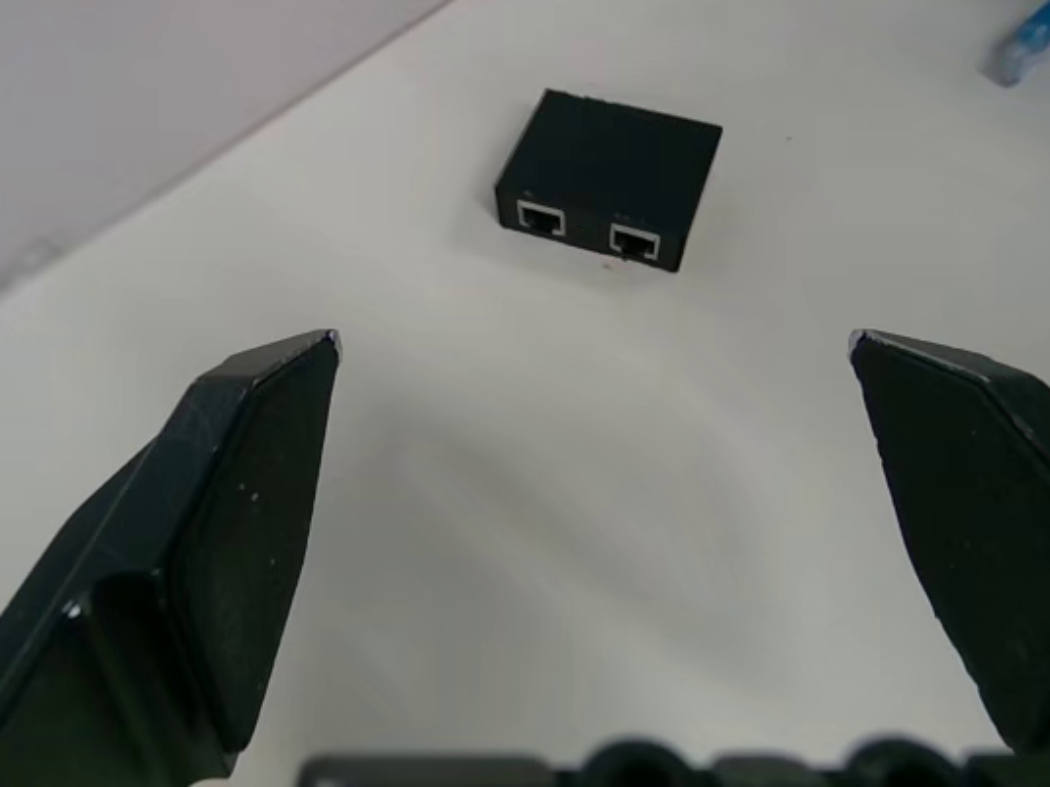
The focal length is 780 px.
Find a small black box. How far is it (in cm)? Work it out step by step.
Pixel: (602, 175)
Opposite edges: (513, 151), (699, 200)
Apparent size = √((699 − 513)² + (200 − 151)²) = 192 px
True size ≈ 5.5 cm
Distance from the camera = focal length × true size / apparent size = 780 × 5.5 / 192 = 22.3 cm
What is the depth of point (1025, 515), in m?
0.069
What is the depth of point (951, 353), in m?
0.088
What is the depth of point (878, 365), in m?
0.096
